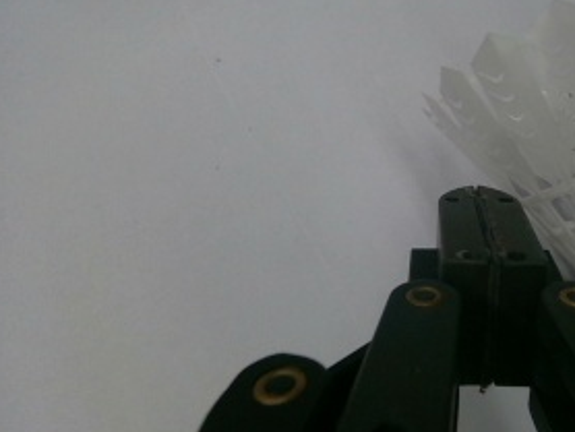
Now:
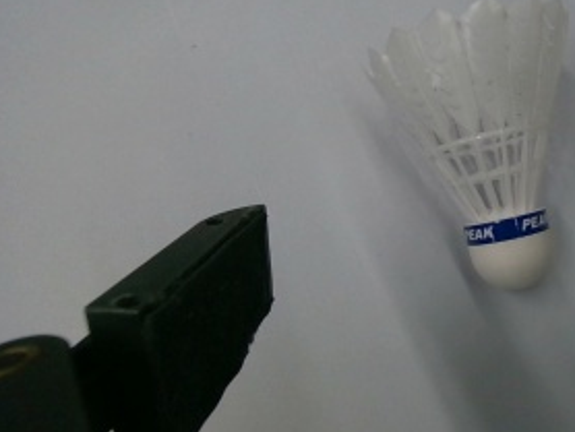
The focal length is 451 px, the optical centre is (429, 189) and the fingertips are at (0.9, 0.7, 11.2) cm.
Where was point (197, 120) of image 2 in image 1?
[224, 151]
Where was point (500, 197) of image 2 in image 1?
out of view
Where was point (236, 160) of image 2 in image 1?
[276, 200]
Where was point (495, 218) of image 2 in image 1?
out of view
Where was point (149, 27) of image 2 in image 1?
[163, 39]
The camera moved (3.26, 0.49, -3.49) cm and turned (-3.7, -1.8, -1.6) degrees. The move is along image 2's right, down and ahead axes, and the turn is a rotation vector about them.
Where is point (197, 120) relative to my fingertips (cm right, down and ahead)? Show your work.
Match in image 1: (224, 151)
Lens distortion: small
With the camera's turn undone = (224, 151) rotated by (3.7, 1.8, 1.6) degrees = (241, 117)
Disparity in x = 241 − 197 = 44 px
Pixels from centre = 241 − 429 = -188 px
Depth = (focal length × move right − pixels from centre × move ahead) / disparity = (451 × 3.26 − (-188) × (-3.49)) / 44 = (1470.26 − 656.12) / 44 = 814.14 / 44 = 18.5 cm
Right of the camera = (x − centre x) × depth / focal length = (197 − 429) × 18.5 / 451 = -9.5 cm
Down from the camera = (y − centre y) × depth / focal length = (120 − 189) × 18.5 / 451 = -2.8 cm
Offset = (right, down, depth) − fingertips = (-9.5, -2.8, 18.5) − (0.9, 0.7, 11.2) = (-10.4, -3.5, 7.3) cm
Between the fingers? no
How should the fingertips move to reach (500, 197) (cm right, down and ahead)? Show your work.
Match in image 1: out of view, so can't triangulate
Estimated depth ≈ 14.5 cm
Right of the camera = (x − centre x) × depth / focal length = (500 − 429) × 14.5 / 451 = 2.3 cm
Down from the camera = (y − centre y) × depth / focal length = (197 − 189) × 14.5 / 451 = 0.3 cm
Offset = (right, down, depth) − fingertips = (2.3, 0.3, 14.5) − (0.9, 0.7, 11.2) = (1.4, -0.4, 3.3) cm
Between the fingers? no
